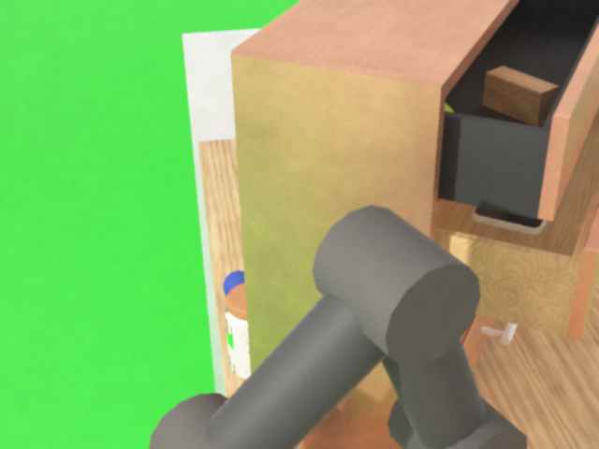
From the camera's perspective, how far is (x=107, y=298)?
2.317 meters

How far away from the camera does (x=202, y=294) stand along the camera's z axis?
2.327m

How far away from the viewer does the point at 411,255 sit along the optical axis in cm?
56.8

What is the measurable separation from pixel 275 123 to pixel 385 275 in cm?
21.5

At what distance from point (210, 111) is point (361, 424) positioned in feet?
2.704

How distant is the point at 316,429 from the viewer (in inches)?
35.38

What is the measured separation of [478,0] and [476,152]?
0.661ft

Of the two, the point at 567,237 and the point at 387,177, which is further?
the point at 567,237

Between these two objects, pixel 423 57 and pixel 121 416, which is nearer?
pixel 423 57

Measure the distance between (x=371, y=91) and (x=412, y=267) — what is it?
0.176m

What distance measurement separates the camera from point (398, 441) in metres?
0.757

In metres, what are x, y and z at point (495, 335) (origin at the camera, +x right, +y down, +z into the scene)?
(0.227, 0.129, 1.009)

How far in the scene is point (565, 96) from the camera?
0.670 m

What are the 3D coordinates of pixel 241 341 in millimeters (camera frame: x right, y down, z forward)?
(-68, 136, 1008)

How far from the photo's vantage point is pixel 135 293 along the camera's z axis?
2.336 m

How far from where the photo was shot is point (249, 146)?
752 millimetres

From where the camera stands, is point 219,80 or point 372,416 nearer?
point 372,416
